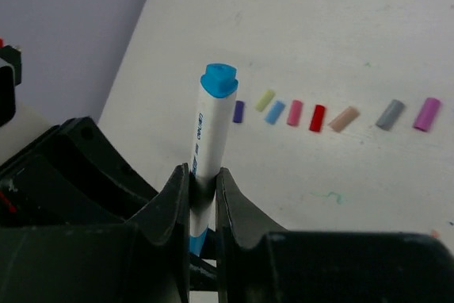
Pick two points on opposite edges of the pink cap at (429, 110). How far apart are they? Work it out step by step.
Actual size ≈ 3.2 cm
Edges: (420, 129), (435, 98)
Size in the image = √((435 - 420)² + (129 - 98)²) = 34 px
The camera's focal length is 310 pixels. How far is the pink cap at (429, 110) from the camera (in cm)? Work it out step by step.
Distance = focal length × actual size / size in the image = 310 × 3.2 / 34 = 29.2 cm
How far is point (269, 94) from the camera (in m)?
0.41
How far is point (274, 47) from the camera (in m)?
0.43
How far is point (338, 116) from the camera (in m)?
0.34
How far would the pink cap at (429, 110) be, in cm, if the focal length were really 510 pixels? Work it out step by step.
Distance = focal length × actual size / size in the image = 510 × 3.2 / 34 = 48.0 cm
